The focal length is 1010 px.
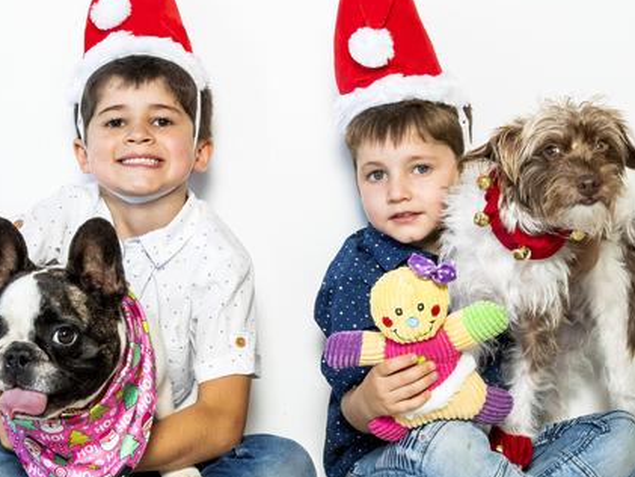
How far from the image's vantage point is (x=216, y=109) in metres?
2.65

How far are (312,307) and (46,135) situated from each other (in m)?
0.84

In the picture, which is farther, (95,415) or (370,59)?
(370,59)

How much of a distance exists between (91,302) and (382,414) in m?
0.66

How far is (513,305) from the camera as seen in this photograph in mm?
2203

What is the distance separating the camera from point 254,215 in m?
2.69

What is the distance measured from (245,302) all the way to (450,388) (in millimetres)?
526

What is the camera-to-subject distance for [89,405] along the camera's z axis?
1.90m

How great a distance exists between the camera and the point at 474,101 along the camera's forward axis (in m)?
2.68

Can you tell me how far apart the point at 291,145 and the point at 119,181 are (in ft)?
1.75

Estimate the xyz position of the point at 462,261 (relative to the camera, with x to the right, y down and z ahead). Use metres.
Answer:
(0.32, 0.05, 2.24)

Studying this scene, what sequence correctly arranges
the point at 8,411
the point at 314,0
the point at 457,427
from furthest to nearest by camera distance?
the point at 314,0
the point at 457,427
the point at 8,411

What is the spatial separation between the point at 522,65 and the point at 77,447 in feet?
4.99

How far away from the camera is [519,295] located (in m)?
2.20

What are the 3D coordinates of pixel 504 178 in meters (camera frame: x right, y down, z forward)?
(0.39, -0.12, 2.14)

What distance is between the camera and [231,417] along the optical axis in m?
2.20

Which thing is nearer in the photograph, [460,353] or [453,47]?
[460,353]

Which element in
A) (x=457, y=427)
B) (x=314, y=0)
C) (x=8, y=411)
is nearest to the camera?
(x=8, y=411)

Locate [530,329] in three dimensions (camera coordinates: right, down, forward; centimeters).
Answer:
(47, 20, 225)

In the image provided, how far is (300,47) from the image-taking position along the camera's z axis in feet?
8.69

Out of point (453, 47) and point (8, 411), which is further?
point (453, 47)

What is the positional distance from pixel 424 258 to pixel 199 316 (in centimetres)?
56

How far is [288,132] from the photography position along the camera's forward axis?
2.67m
